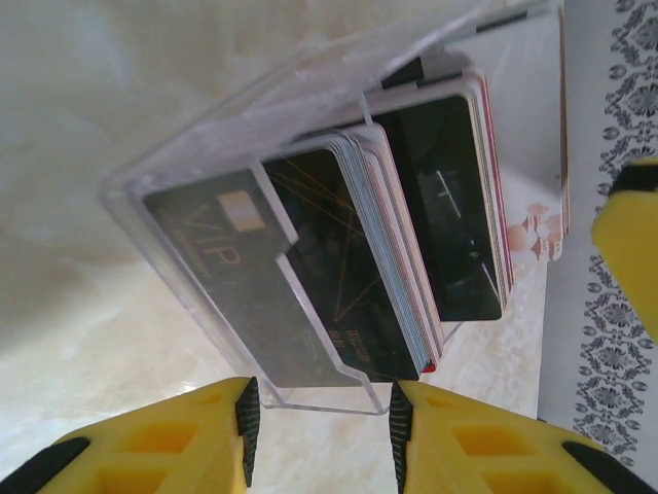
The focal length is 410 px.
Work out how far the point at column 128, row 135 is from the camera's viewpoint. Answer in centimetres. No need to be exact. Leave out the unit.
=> 11
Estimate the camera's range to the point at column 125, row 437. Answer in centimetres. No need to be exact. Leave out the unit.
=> 6
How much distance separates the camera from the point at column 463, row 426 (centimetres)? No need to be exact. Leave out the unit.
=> 7
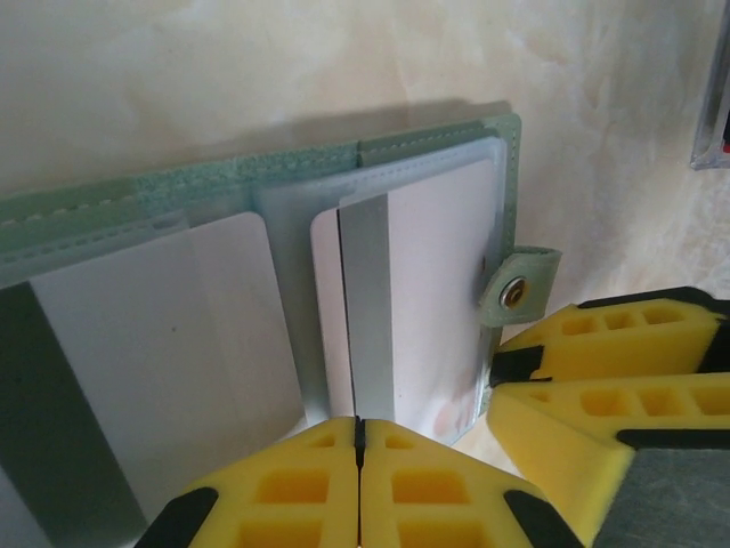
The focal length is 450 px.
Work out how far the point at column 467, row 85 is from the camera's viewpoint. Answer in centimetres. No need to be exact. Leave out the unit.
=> 11
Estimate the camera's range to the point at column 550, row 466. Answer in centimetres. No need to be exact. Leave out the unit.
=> 11
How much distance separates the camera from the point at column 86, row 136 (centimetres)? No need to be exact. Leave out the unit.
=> 7
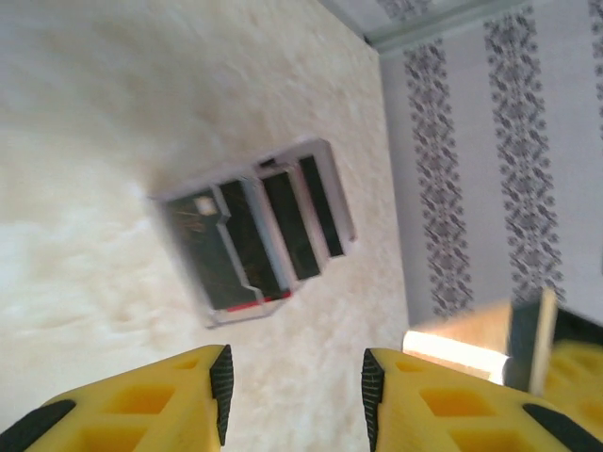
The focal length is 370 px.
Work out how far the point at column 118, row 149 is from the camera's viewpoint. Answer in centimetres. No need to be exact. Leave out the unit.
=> 23
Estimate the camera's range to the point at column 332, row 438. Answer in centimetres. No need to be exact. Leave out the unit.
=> 41
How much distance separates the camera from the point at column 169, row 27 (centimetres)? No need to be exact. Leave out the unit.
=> 27
